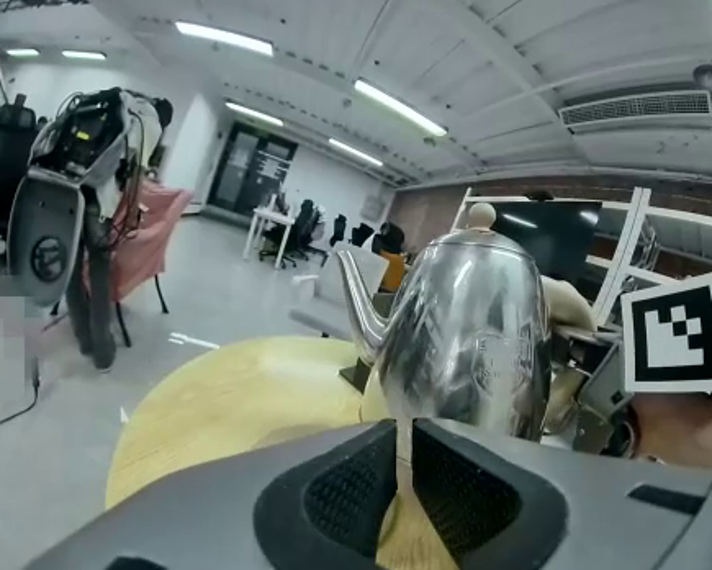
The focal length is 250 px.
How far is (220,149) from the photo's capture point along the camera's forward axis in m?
4.69

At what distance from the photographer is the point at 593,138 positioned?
1.37 meters

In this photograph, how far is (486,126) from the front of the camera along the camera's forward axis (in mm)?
2648

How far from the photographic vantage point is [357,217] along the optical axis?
5145 millimetres

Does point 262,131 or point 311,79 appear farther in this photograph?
point 262,131

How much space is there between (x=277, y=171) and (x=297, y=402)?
537.9 cm

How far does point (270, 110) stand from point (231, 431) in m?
5.75

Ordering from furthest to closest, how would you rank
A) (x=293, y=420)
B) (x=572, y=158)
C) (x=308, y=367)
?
(x=572, y=158), (x=308, y=367), (x=293, y=420)

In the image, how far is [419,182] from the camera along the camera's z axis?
5063 mm

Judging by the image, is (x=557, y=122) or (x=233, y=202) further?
(x=233, y=202)

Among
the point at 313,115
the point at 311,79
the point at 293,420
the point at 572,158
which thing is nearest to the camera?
the point at 293,420

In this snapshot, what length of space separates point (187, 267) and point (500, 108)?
151.75 inches

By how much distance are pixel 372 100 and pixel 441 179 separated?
2134 mm

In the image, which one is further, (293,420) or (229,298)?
(229,298)

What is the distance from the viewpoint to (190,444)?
20.5 centimetres

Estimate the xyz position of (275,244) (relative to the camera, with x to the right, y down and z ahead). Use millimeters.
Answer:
(-1361, -678, 4180)

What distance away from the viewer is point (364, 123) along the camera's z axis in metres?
4.20

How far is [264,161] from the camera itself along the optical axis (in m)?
4.79

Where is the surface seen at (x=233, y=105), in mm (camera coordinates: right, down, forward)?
(-2551, -3536, 4239)

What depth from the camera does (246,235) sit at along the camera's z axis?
509.0 cm

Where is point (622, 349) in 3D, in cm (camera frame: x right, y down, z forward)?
(16.3, 3.9, 9.6)

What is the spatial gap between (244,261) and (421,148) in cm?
364.3

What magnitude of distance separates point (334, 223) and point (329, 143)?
1653 mm
